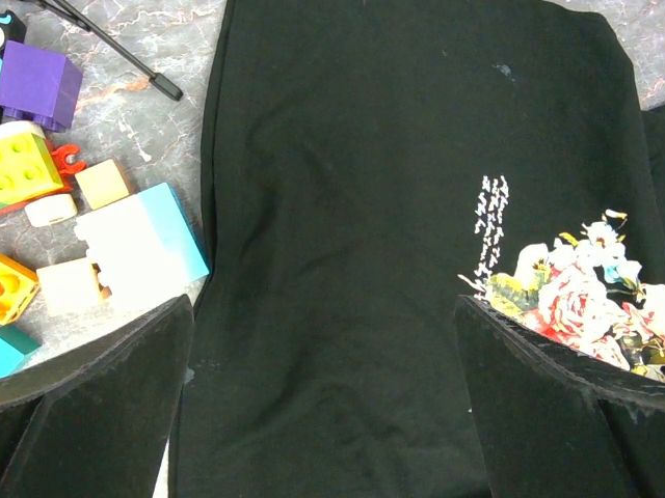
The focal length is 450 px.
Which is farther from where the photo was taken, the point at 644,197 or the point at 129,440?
the point at 644,197

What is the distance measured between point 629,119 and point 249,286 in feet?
1.045

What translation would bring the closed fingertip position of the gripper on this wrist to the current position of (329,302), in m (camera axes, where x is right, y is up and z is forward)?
(0.001, -0.020, 0.182)

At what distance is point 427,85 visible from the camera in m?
0.347

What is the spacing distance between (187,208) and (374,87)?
0.163m

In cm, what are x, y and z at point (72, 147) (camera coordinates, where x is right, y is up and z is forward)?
(-16.4, 6.4, 28.0)

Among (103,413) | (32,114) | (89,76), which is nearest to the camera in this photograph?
(103,413)

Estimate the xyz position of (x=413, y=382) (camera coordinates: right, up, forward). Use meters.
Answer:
(0.063, -0.104, 0.349)

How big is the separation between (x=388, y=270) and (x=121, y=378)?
10.33 inches

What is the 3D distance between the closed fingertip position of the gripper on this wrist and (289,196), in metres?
0.185

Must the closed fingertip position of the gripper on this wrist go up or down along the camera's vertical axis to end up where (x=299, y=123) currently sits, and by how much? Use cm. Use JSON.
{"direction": "up", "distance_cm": 10.9}

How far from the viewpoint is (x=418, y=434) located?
35.1 centimetres

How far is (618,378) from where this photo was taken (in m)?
0.082

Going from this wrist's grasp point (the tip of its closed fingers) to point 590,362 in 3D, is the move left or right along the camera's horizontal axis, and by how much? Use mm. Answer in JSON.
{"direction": "right", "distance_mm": 56}

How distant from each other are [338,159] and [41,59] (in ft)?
0.640

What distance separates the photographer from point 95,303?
11.80 inches

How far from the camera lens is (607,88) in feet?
1.167

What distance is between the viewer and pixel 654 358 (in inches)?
15.06

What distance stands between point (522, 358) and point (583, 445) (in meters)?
0.024

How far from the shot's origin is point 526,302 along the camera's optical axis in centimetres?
37.2

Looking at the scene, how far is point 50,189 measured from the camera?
26.4cm

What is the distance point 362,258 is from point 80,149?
8.17 inches

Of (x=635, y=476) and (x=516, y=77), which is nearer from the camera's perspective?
(x=635, y=476)

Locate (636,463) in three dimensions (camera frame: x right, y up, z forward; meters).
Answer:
(0.042, -0.030, 0.062)

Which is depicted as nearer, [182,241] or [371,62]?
[182,241]

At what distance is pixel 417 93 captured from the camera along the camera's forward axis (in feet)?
1.131

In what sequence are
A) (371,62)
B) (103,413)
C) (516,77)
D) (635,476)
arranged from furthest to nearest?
(516,77)
(371,62)
(103,413)
(635,476)
